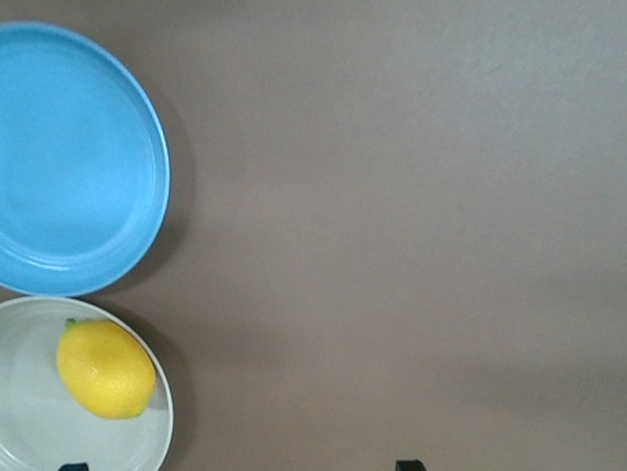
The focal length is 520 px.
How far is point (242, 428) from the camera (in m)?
0.445
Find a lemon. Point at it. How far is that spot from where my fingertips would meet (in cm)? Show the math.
Where the fingertips would meet: at (244, 468), depth ~ 16.4 cm
Lemon: at (107, 371), depth ~ 37.7 cm
Forward = object depth - fingertip depth = 37.7 - 16.4 = 21.3 cm
Right of the fingertips ~ -11.4 cm
Down from the fingertips ~ 0.7 cm
Total distance = sqrt(forward**2 + right**2 + down**2) = sqrt(21.3**2 + (-11.4)**2 + 0.7**2) = 24.2 cm
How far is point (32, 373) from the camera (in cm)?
43.4
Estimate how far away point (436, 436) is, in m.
0.436
